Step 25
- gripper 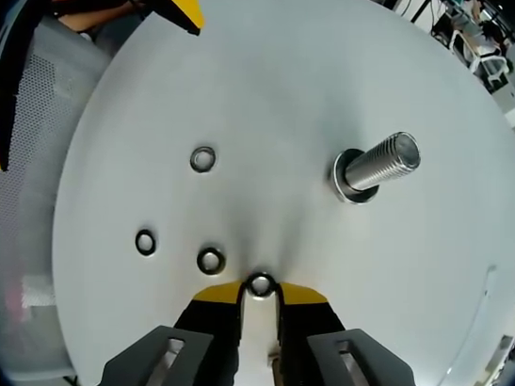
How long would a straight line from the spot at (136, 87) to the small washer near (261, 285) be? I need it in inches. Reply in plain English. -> They're about 7.8 inches apart.
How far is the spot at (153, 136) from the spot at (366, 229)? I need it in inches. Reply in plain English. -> Best guess: 6.9 inches.
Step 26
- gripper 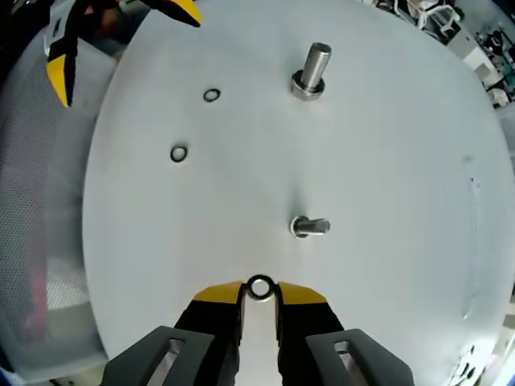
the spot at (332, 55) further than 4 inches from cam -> yes
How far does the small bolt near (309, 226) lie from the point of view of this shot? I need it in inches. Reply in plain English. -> 5.4 inches or so.
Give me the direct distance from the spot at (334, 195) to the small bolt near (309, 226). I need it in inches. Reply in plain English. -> Looks like 2.3 inches.
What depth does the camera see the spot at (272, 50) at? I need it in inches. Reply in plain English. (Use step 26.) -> That's 8.3 inches.
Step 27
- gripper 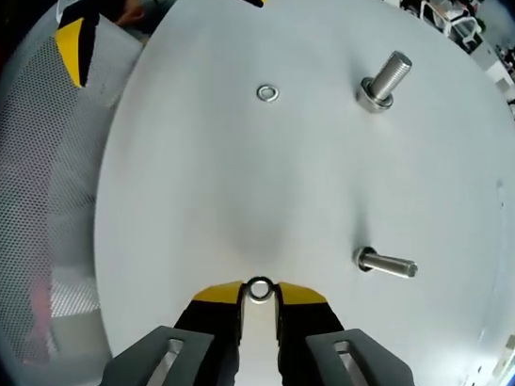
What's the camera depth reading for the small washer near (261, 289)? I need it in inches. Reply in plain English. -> 4.9 inches from the camera.
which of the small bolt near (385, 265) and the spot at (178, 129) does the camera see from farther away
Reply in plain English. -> The more distant is the spot at (178, 129).
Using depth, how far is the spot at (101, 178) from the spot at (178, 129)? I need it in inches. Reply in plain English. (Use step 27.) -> The distance is about 3.7 inches.
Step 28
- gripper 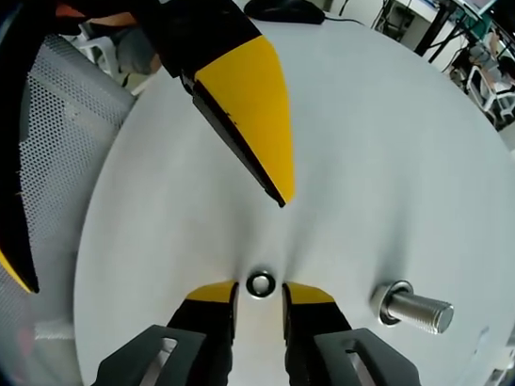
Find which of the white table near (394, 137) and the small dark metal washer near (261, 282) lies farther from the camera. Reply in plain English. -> My answer is the white table.
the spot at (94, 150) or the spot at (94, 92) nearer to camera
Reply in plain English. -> Pretty sure it's the spot at (94, 92).
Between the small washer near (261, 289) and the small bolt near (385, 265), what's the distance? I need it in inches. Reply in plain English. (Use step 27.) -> I'd say 3.3 inches.
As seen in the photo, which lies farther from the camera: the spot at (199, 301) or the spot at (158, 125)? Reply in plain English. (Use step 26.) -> It's the spot at (158, 125).
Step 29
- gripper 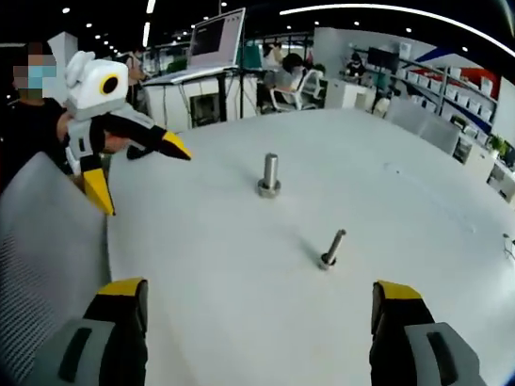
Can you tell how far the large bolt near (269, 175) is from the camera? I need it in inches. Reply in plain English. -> 11.6 inches, roughly.
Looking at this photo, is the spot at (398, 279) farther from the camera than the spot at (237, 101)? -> no
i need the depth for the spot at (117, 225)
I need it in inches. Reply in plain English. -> I'd estimate 9.8 inches.
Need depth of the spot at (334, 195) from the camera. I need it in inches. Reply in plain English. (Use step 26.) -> 7.0 inches or so.
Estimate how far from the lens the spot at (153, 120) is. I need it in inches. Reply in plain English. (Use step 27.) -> Estimated at 6.2 inches.
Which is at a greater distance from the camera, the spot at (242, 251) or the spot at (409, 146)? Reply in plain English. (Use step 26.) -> the spot at (409, 146)
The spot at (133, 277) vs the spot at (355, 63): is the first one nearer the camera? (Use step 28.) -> yes
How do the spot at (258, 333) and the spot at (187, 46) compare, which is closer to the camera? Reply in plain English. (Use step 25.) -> That's the spot at (258, 333).
